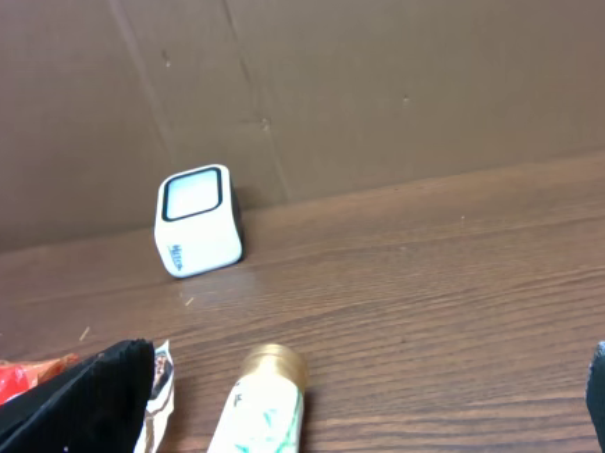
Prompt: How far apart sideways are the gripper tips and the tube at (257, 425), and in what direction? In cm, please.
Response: 6.5cm left or so.

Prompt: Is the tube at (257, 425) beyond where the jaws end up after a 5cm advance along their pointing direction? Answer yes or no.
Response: Yes.

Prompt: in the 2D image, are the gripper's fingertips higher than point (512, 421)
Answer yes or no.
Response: Yes.

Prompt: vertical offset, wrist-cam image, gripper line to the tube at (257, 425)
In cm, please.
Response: Nudge it 15.8cm down.

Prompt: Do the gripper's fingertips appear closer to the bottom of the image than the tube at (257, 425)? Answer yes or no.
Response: No.

